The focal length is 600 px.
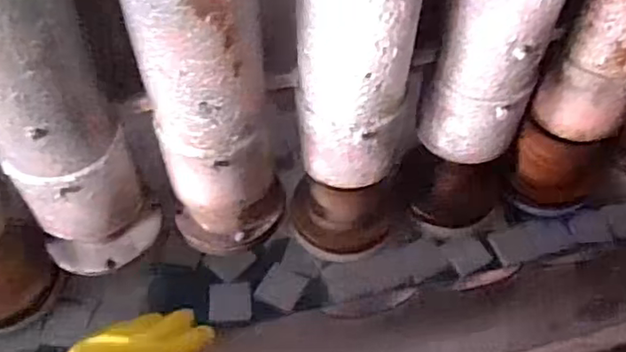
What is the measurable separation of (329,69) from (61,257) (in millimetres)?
322

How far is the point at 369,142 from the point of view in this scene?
0.550 metres

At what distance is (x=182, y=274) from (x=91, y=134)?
0.827ft

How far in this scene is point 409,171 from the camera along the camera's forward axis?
0.709 metres

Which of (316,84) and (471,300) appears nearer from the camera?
(316,84)

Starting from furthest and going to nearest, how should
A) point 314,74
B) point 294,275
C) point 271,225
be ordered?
point 294,275
point 271,225
point 314,74

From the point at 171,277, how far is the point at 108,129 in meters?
0.240

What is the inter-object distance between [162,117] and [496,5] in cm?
28.1

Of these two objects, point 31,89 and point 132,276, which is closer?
point 31,89

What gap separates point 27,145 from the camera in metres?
0.455

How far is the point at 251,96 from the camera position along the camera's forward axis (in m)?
0.498

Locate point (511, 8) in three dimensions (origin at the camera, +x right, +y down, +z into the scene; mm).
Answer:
(155, -131, 473)

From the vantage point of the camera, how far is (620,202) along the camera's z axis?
741 millimetres

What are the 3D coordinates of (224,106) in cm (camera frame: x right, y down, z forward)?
(-7.0, -5.5, 47.7)

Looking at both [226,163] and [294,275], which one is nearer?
[226,163]

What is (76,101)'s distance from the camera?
453 mm

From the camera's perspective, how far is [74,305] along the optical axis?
0.664 metres

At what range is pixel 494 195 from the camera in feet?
2.381

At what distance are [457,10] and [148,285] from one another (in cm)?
44.0

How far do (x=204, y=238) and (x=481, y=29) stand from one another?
1.092 ft

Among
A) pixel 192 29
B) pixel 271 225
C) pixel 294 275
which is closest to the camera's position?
pixel 192 29

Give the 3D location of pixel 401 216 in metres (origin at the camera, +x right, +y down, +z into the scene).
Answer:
(0.104, 0.048, 0.710)

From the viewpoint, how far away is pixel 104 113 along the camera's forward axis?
1.594ft
